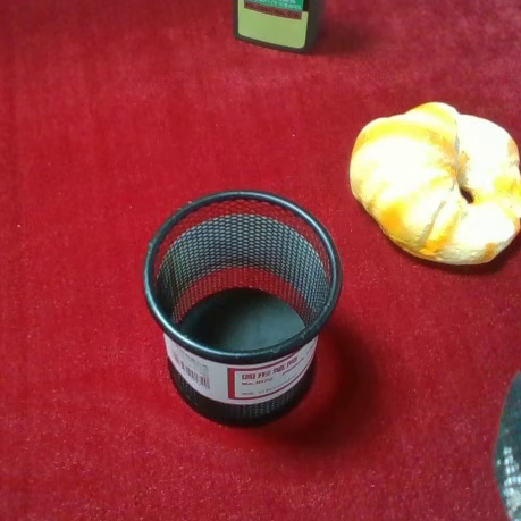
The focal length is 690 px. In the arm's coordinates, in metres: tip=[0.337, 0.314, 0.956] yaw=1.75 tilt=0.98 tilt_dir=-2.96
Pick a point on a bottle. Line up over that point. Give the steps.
Bottle: pixel (277, 14)
Where the gripper would land: below the picture
Offset right in the picture ≈ 0.058 m
Offset up in the picture ≈ 0.377 m
Picture right, in the arm's axes = (cos(yaw), sin(yaw)) = (cos(1.75), sin(1.75)) = (-0.178, 0.984)
Picture up, in the arm's axes = (-sin(yaw), cos(yaw)) = (-0.984, -0.178)
Move = offset right × picture right + offset up × picture up = 0.058 × (-0.178, 0.984) + 0.377 × (-0.984, -0.178) = (-0.381, -0.010) m
Target = tip + move = (0.337, 0.314) + (-0.381, -0.010) = (-0.044, 0.304) m
Length of the move = √((-0.381)² + (-0.010)²) = 0.381 m
Lined up before the move (within 0.02 m)? 0.381 ≥ 0.02, so no
